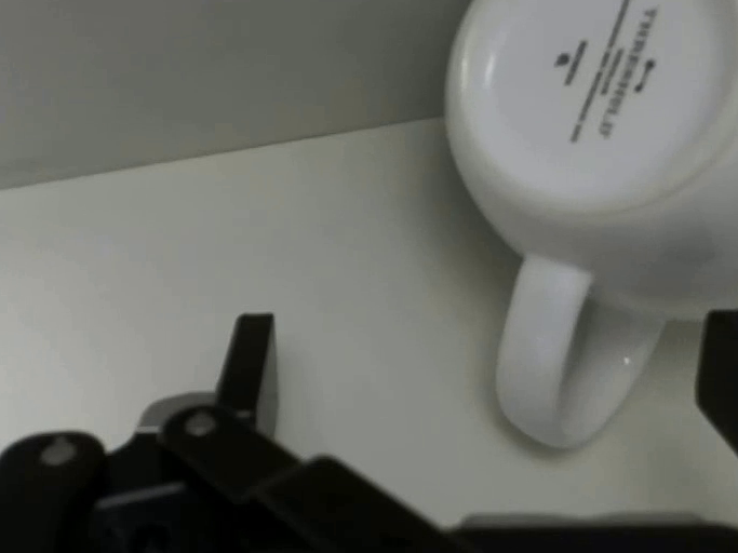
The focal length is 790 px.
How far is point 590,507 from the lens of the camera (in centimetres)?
20.3

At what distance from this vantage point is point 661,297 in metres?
0.17

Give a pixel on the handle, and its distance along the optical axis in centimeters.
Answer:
[537, 354], 17.4 centimeters

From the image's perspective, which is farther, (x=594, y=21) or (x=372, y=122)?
(x=372, y=122)

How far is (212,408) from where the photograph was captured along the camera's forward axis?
0.12 meters

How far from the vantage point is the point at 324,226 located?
19.8 centimetres

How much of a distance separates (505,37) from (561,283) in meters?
0.06

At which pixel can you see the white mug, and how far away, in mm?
(682, 95), 153 mm

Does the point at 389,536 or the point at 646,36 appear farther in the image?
the point at 646,36

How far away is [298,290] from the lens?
186 mm

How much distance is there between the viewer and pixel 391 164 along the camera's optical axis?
218 mm

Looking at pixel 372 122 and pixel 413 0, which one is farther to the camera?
pixel 372 122

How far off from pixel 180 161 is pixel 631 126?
98mm

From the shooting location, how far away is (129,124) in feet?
0.51

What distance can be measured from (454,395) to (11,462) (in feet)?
0.38

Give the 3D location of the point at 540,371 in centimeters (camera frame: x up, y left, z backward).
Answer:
(-2.0, -3.7, -17.4)

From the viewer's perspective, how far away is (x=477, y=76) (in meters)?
0.18

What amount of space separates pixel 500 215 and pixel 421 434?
5.4 cm

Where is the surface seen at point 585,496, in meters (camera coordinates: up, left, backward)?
(-0.055, -0.054, -0.204)
